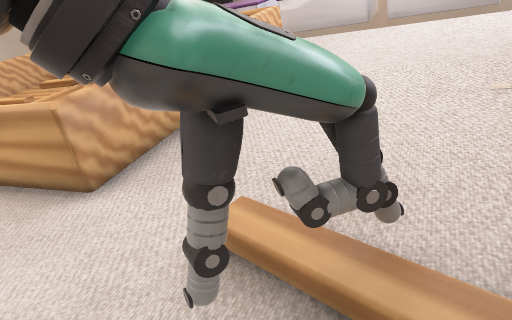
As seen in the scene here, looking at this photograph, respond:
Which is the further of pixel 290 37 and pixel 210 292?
pixel 210 292

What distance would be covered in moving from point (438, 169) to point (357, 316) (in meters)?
0.217

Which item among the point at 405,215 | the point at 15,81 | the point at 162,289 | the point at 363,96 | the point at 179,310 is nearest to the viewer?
the point at 363,96

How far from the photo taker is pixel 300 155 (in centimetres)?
48.3

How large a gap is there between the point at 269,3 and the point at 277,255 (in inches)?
54.96

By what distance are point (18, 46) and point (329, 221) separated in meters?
2.810

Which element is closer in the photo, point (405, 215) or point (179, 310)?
point (179, 310)

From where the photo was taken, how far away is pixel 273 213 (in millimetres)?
331

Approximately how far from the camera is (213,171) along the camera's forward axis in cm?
19.7

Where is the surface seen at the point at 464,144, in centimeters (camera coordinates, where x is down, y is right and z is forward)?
(-1.8, 24.1, 42.5)

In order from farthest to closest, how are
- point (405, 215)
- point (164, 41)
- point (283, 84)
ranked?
1. point (405, 215)
2. point (283, 84)
3. point (164, 41)

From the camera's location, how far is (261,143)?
0.542 metres

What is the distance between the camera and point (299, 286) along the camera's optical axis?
0.906 ft

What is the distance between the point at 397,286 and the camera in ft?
0.766

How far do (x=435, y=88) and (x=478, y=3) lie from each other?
74.3 cm

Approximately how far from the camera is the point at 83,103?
489 millimetres

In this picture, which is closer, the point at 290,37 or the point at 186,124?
the point at 290,37

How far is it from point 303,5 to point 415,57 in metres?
0.665

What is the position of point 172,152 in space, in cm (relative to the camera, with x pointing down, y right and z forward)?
(-1.2, -13.2, 58.0)

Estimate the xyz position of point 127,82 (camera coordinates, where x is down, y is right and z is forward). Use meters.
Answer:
(-0.027, -0.045, 0.129)

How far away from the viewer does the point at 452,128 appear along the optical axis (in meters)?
0.465

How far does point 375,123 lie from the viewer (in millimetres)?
204

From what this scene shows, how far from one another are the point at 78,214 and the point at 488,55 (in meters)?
0.751
